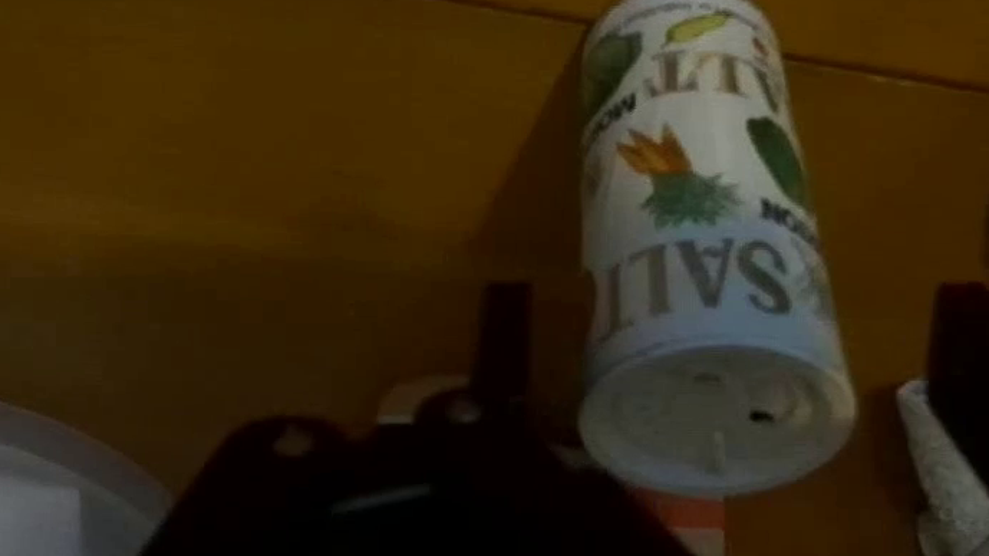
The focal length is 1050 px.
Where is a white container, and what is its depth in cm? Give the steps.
Position in the image: (719, 402)
Opposite edges: (583, 237), (817, 237)
Size in pixels = 817 − 583 = 234 px
Physical size ≈ 3.7 cm
Distance = focal length × physical size ÷ size in pixels = 1050 × 3.7 ÷ 234 = 16.6 cm
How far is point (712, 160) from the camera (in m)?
0.170
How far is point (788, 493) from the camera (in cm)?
32.8
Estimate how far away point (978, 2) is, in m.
0.213
